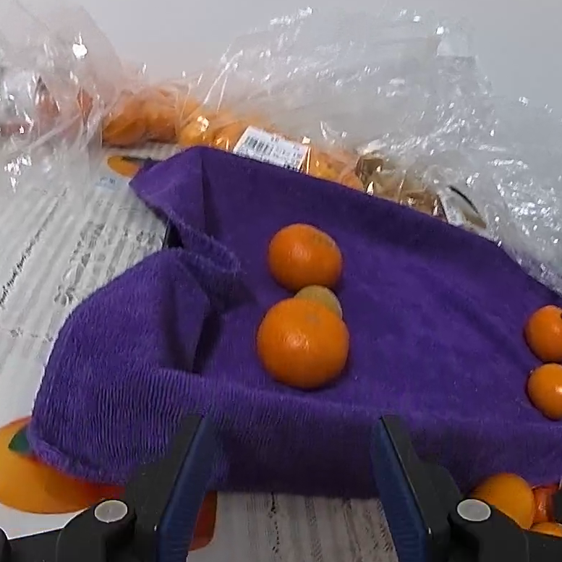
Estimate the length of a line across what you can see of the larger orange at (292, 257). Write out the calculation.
Actual size ≈ 4.0 cm
Opposite edges: (267, 261), (340, 252)
Size in the image = sqrt((340 - 267)^2 + (261 - 252)^2) = 74 px
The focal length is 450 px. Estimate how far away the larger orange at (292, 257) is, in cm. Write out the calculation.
Depth = focal length * actual size / size in the image = 450 * 4.0 / 74 = 24.3 cm
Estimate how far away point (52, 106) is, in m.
0.245
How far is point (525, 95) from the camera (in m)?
0.453
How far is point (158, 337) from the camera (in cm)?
14.2
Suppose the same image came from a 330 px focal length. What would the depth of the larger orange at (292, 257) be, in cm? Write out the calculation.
Depth = focal length * actual size / size in the image = 330 * 4.0 / 74 = 17.8 cm
